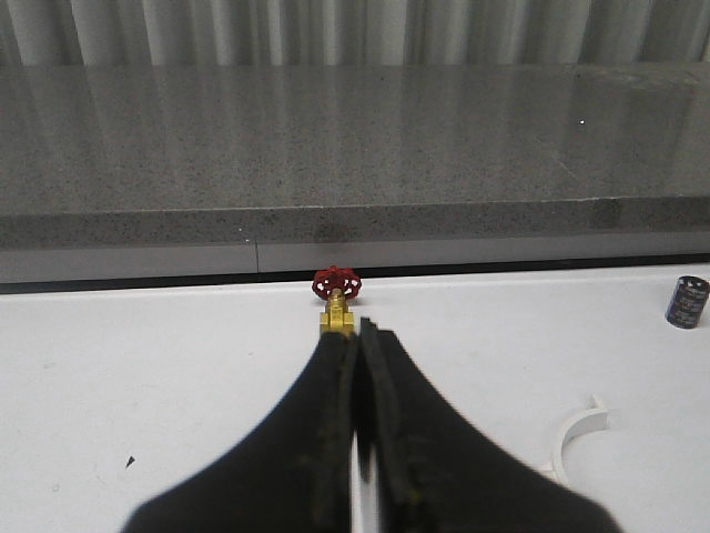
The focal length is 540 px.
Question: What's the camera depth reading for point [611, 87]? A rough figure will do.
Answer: 97 cm

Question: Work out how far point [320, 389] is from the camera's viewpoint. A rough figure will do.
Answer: 9 cm

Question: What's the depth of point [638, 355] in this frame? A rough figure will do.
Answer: 51 cm

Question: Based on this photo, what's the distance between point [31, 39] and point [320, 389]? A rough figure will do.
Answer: 122 cm

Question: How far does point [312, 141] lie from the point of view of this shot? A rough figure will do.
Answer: 73 cm

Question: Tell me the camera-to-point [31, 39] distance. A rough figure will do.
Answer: 106 cm

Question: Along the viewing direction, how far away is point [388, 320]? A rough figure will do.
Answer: 56 cm

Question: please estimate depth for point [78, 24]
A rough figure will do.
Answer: 104 cm

